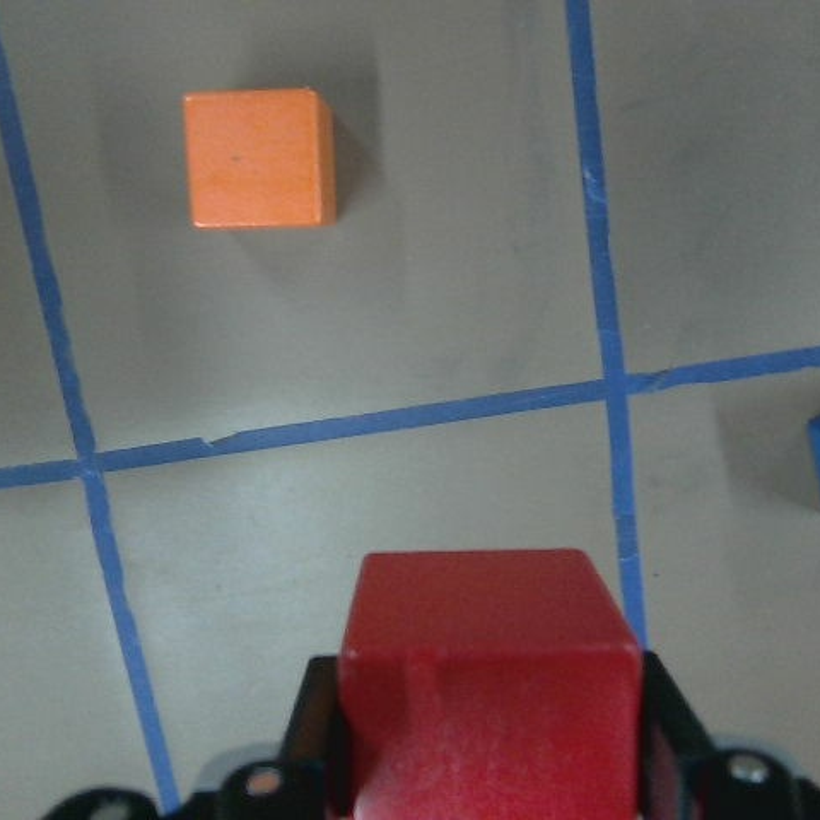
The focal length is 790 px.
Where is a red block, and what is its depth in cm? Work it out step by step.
Pixel: (492, 665)
Endpoints: (340, 685), (639, 685)
Size in the image = 639 − 340 = 299 px
Real size ≈ 5.0 cm
Depth = focal length × real size / size in the image = 790 × 5.0 / 299 = 13.2 cm
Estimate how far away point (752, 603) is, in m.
0.384
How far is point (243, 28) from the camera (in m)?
0.326
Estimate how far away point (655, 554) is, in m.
0.379
